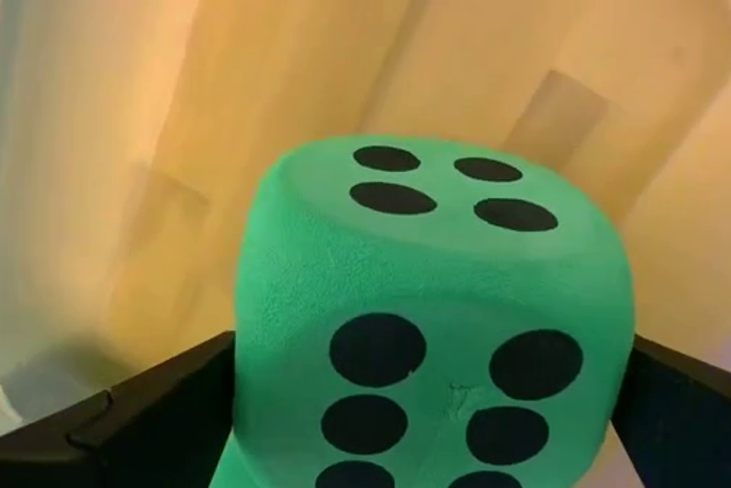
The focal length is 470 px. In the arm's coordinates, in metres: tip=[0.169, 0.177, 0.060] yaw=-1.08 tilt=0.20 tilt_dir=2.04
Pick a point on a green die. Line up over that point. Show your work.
Green die: pixel (431, 335)
Spot straight below the gripper: (418, 348)
Gap right in the picture: about 0.005 m
Gap up in the picture: about 0.018 m
Picture right, in the arm's axes = (cos(yaw), sin(yaw)) = (cos(-1.08), sin(-1.08)) = (0.471, -0.882)
Picture up, in the arm's axes = (-sin(yaw), cos(yaw)) = (0.882, 0.471)
Move = gap right * picture right + gap up * picture up = 0.005 * (0.471, -0.882) + 0.018 * (0.882, 0.471) = (0.018, 0.004) m
Target = tip + move = (0.169, 0.177) + (0.018, 0.004) = (0.187, 0.181) m
Length of the move = sqrt(0.018^2 + 0.004^2) = 0.018 m
Already lined up (within 0.02 m)? 0.018 < 0.02, so yes
